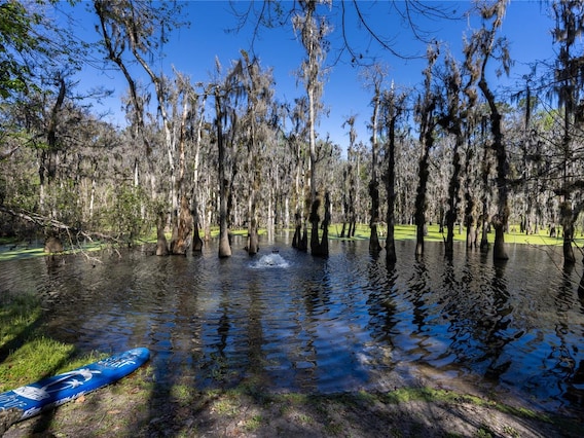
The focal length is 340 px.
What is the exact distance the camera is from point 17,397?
5.10 m

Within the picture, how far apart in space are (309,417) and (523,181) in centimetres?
554

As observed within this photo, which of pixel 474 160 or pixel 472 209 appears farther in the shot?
pixel 474 160

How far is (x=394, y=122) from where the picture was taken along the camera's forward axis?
72.0 feet

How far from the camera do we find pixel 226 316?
10740mm

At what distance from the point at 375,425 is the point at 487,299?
407 inches

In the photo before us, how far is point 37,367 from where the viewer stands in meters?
6.44

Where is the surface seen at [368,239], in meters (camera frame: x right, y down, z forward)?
(9.71, 2.53, 42.55)

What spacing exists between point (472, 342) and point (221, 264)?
15954mm

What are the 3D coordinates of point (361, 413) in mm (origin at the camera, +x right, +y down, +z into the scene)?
(1018, 2843, 4924)

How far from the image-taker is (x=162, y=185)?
52807 mm

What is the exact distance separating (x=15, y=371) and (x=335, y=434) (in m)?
5.75

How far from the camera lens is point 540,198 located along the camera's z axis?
143ft

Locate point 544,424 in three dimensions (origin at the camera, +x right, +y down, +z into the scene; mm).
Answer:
(3710, 3012, 4846)

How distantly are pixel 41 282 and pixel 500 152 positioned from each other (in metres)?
24.9

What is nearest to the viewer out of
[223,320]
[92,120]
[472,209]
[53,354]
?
[53,354]

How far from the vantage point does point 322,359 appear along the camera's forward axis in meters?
7.41

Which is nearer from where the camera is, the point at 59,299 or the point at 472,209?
the point at 59,299

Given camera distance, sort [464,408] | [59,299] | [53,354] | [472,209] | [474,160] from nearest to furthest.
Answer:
[464,408]
[53,354]
[59,299]
[472,209]
[474,160]

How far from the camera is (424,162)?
23.6m

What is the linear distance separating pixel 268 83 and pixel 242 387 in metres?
28.3

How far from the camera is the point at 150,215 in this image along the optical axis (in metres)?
24.9

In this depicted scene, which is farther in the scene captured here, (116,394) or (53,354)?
(53,354)
